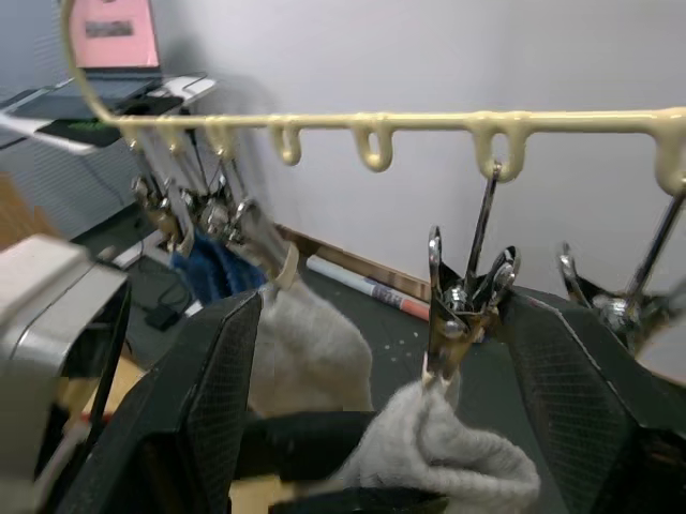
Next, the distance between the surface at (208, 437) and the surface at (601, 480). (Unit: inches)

~2.4 in

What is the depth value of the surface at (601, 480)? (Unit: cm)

~6.4 cm

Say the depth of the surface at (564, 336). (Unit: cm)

~7.5 cm

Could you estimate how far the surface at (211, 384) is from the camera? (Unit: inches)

~2.7 in

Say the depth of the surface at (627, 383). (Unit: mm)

~63 mm

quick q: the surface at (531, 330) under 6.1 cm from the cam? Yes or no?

no

